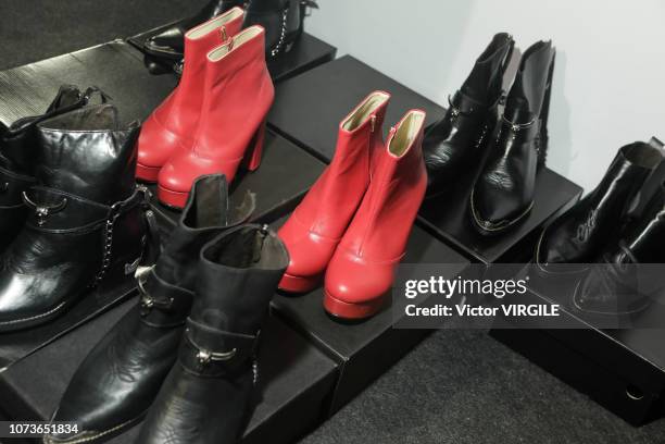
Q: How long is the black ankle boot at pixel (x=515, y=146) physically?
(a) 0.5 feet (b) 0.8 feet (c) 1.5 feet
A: (b)
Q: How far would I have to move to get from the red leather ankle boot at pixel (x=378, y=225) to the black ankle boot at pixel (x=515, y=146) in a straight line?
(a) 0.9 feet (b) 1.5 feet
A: (a)
